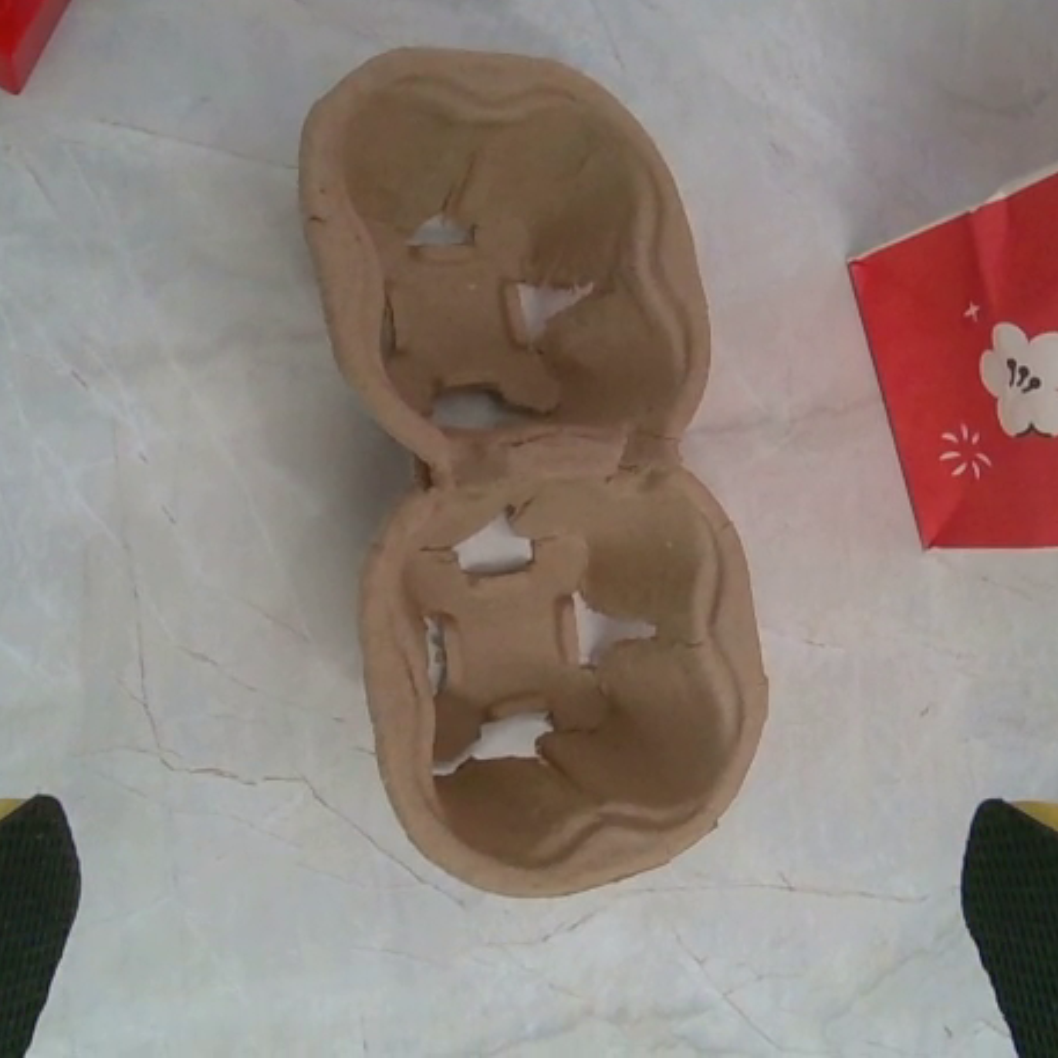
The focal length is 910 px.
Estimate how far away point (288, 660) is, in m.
0.237
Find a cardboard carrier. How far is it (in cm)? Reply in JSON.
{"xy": [630, 320], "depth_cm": 24.3}
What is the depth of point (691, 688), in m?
0.245
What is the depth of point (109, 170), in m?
0.226
